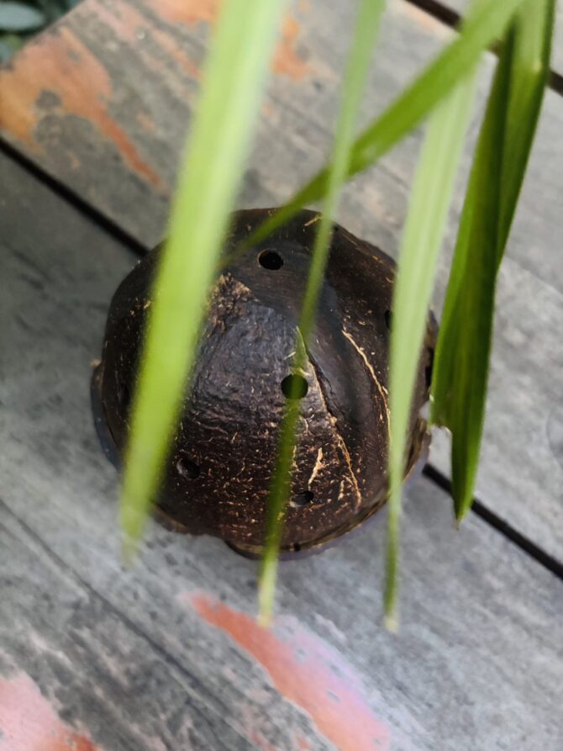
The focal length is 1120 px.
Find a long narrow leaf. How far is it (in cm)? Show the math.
Location: (418, 289)
Edges: (389, 626), (469, 75)
Apparent size = sqrt((469 - 389)^2 + (626 - 75)^2) = 557 px
True size: about 12.9 cm
Distance from the camera = focal length * true size / apparent size = 1120 * 12.9 / 557 = 25.9 cm
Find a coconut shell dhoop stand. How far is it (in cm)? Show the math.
Location: (263, 388)
Edges: (228, 542), (316, 214)
Apparent size = sqrt((316 - 228)^2 + (542 - 214)^2) = 340 px
True size: about 11.5 cm
Distance from the camera = focal length * true size / apparent size = 1120 * 11.5 / 340 = 37.9 cm
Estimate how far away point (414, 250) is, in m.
0.260
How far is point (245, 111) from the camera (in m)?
0.216
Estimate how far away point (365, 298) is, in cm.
38.0
